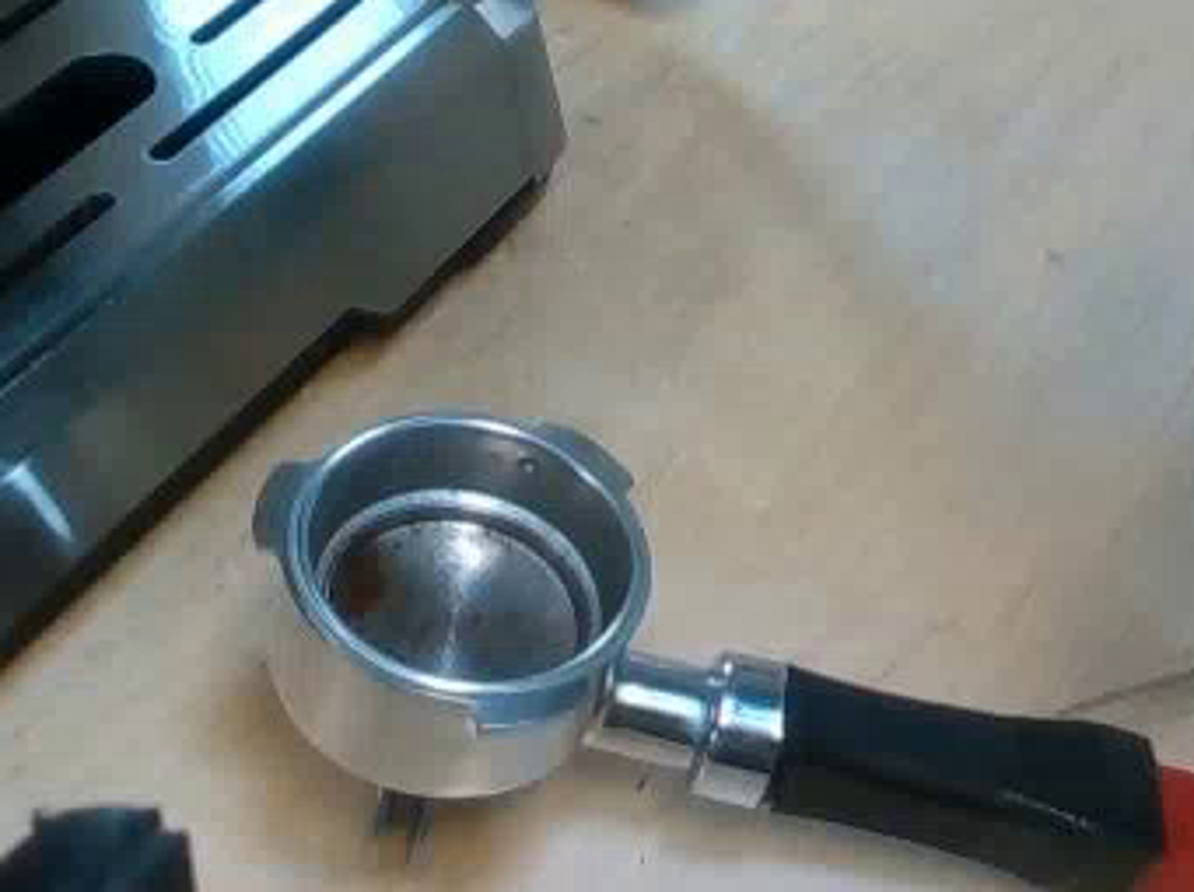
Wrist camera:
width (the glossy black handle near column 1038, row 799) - 0.024 meters
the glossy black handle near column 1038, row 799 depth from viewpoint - 0.365 meters
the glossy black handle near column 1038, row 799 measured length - 0.068 meters
